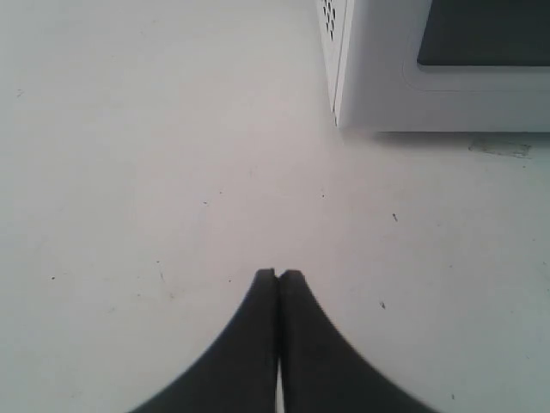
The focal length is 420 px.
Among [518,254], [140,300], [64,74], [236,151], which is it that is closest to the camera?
[140,300]

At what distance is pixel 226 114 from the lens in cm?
40.6

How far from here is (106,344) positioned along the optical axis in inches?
9.13

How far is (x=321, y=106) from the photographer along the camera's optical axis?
0.417 m

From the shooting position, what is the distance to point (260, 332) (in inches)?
3.27

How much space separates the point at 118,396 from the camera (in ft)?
0.697

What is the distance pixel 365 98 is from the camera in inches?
12.76

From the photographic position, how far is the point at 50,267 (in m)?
0.269

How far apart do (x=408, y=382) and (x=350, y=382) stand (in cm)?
17.8

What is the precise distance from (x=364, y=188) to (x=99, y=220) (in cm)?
19.8

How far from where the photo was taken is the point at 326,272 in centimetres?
27.1

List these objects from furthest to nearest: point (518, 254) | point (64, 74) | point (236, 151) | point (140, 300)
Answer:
1. point (64, 74)
2. point (236, 151)
3. point (518, 254)
4. point (140, 300)

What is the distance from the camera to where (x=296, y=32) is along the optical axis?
21.60 inches

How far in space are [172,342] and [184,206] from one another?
0.106m

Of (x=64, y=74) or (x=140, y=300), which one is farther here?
(x=64, y=74)

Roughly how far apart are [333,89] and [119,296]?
0.755 ft

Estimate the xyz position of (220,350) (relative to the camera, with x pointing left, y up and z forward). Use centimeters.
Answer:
(1.0, -3.0, 7.7)

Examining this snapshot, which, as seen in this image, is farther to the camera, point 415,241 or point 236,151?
point 236,151

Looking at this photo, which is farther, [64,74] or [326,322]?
[64,74]

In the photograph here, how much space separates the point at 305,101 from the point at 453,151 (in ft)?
0.482

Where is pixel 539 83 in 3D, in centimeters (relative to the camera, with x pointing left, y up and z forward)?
(-19.9, 7.8, 31.9)

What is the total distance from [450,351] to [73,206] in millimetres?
264

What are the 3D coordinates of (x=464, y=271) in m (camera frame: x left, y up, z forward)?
(-0.123, -0.054, 0.274)
